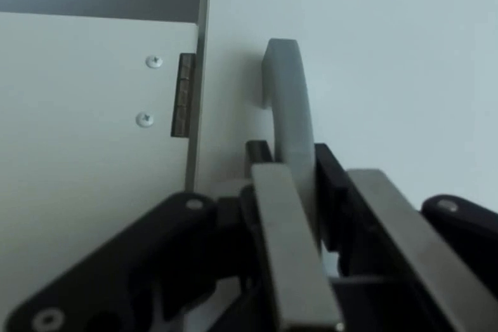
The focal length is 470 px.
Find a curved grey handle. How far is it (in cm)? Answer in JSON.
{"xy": [283, 84], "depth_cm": 17.7}
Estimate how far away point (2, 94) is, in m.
0.21
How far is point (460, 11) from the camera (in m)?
0.23
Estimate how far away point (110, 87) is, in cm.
21.0
